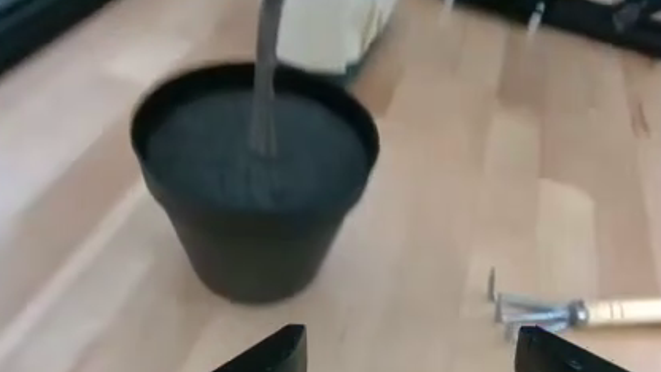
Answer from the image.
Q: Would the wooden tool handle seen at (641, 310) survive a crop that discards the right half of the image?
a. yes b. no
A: b.
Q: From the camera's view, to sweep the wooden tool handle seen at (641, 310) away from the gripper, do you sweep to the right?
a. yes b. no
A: a.
